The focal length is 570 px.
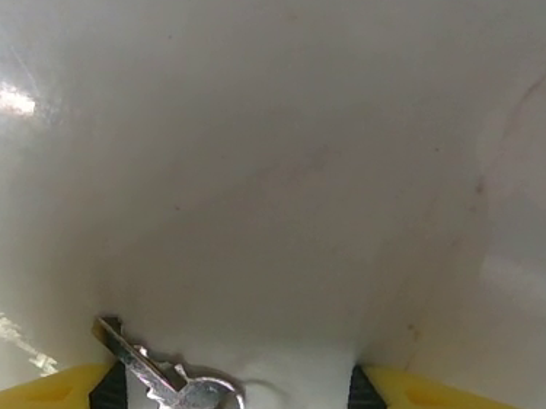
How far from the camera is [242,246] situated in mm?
81

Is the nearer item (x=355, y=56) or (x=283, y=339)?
(x=355, y=56)

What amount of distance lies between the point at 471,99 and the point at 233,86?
0.095 ft

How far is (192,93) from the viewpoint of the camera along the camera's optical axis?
2.72 inches

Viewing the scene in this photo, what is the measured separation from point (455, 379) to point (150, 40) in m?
0.072

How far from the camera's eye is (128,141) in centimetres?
7.2

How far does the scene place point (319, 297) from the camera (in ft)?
0.283

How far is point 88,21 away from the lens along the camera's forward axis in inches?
2.52

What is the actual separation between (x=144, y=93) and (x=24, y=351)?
0.049 metres

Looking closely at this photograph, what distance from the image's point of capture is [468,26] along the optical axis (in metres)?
0.067

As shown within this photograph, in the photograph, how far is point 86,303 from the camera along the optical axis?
0.085 m

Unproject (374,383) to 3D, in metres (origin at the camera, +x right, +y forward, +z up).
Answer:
(0.015, 0.085, -0.026)

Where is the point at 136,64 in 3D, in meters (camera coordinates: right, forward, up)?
(-0.016, 0.067, 0.017)

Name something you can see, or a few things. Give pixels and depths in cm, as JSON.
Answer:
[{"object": "key", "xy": [157, 380], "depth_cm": 9.4}, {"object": "counter", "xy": [204, 57], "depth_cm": 6.7}]

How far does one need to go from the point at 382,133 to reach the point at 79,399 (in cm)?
5.3

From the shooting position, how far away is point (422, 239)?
0.082 metres

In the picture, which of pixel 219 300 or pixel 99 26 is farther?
pixel 219 300
